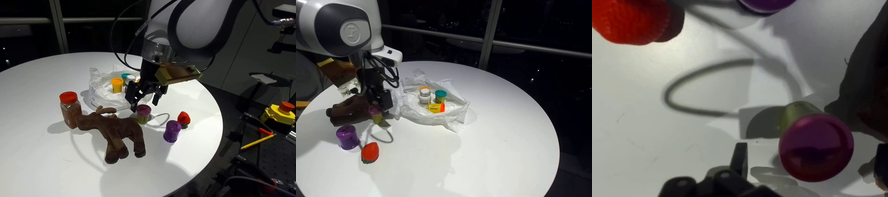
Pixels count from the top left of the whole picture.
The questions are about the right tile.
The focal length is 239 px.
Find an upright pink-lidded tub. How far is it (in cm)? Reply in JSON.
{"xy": [817, 150], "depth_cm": 16.5}
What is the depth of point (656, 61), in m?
0.186
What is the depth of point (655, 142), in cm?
20.9
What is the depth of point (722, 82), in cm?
19.6
